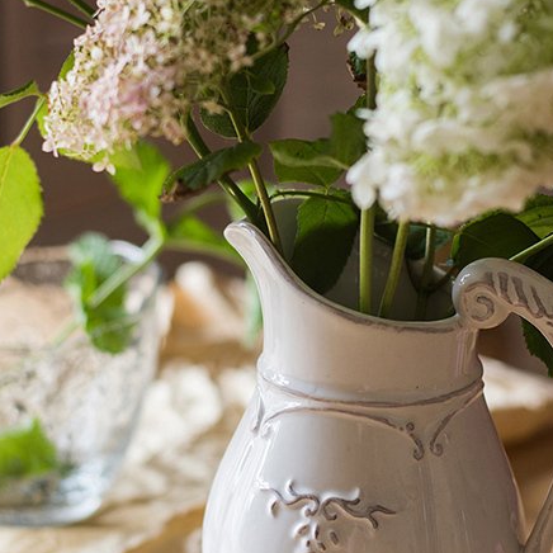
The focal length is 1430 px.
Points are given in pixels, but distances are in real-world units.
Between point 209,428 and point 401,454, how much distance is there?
1.63 ft

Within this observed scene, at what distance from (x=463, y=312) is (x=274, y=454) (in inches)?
4.5

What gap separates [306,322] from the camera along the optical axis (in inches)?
26.5

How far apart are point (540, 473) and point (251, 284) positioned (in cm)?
29

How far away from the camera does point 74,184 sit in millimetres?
2950

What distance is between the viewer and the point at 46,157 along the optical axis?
2.73 metres

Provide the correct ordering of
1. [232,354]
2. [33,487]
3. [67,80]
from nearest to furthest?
[67,80], [33,487], [232,354]

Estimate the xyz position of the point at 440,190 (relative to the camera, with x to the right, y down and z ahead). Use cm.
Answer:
(6, -3, 53)

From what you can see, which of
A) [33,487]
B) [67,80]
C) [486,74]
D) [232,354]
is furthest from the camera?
[232,354]

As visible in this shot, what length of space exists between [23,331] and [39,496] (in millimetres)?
190

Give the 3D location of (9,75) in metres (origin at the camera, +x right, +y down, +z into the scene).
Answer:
(-0.53, -0.40, 2.85)

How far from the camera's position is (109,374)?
3.37 ft

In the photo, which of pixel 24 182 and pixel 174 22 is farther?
pixel 24 182

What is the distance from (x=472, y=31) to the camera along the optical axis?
20.3 inches

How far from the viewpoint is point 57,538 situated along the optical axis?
98 centimetres

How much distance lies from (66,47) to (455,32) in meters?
2.48

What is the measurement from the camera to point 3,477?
3.31 ft

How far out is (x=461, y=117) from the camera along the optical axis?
0.52m

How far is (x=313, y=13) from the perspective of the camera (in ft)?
2.15

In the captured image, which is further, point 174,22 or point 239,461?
point 239,461

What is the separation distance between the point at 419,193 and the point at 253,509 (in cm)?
23

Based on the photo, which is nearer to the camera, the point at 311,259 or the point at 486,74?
the point at 486,74

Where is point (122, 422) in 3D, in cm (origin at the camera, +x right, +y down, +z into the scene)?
(-11, 11, 104)
